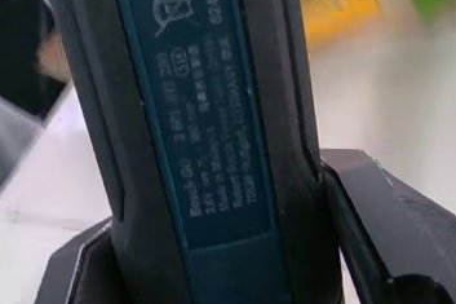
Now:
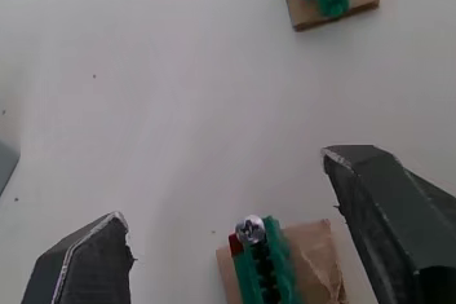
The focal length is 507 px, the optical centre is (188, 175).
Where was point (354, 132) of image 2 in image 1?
out of view
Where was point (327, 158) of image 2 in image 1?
on the gripper
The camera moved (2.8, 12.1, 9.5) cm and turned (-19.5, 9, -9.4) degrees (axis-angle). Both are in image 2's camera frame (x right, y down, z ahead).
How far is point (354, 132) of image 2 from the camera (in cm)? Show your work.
Match in image 1: out of view, so can't triangulate
Estimated depth ≈ 12.6 cm
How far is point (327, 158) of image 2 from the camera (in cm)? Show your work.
Match in image 1: it moves with the camera, so can't triangulate
Estimated depth ≈ 11.7 cm
